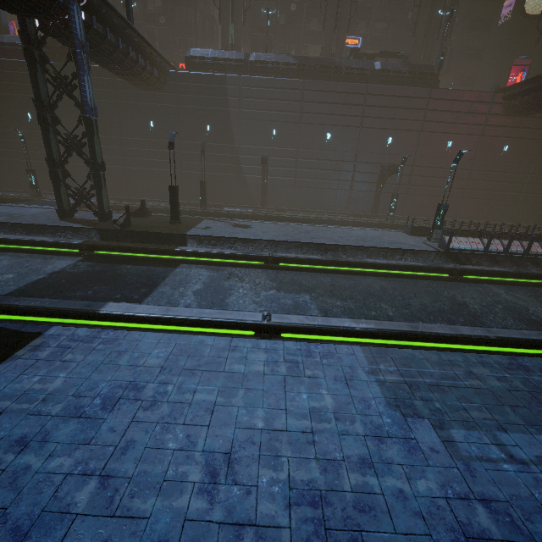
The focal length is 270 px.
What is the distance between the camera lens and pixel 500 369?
6.15 m

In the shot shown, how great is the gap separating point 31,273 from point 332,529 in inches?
575

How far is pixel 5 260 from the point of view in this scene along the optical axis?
522 inches

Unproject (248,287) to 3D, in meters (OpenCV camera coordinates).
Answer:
(-1.00, 0.74, 12.09)

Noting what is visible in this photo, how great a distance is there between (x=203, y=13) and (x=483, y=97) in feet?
115

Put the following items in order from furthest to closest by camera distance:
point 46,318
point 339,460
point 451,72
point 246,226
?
point 451,72, point 246,226, point 46,318, point 339,460

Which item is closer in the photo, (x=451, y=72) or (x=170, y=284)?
(x=170, y=284)

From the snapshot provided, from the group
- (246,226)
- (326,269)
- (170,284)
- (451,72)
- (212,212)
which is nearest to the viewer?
(170,284)

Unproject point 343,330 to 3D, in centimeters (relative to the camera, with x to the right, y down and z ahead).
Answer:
(216, 178, 807)

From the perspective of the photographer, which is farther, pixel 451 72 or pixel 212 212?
pixel 451 72

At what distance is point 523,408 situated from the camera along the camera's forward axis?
5117mm

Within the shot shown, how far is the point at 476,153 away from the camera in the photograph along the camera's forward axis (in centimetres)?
2758

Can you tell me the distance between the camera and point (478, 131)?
26.7 metres

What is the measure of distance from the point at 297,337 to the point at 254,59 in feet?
91.7

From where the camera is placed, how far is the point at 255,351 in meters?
6.21

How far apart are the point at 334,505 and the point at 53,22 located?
2215cm

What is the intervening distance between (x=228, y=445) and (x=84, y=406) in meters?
2.57

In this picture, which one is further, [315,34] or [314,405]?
[315,34]

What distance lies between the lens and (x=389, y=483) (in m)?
3.71

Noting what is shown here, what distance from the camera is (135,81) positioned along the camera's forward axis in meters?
22.9

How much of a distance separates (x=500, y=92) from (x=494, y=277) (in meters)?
22.6

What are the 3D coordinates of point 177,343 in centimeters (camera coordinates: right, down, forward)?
(-217, 168, 629)

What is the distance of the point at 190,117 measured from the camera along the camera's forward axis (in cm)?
2692
